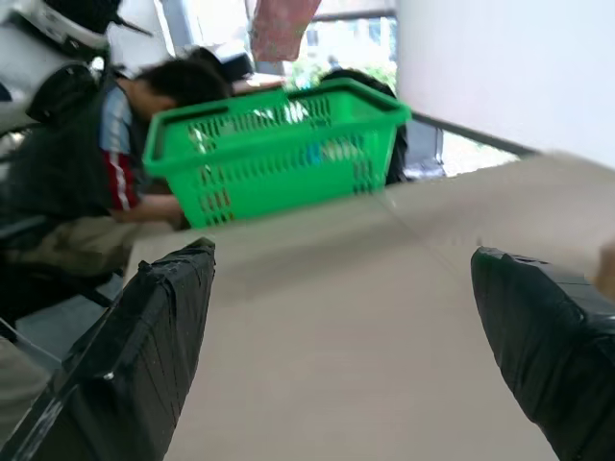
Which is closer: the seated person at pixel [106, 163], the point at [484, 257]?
point at [484, 257]
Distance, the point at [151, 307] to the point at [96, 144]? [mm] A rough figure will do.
1005
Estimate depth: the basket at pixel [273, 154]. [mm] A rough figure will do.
575
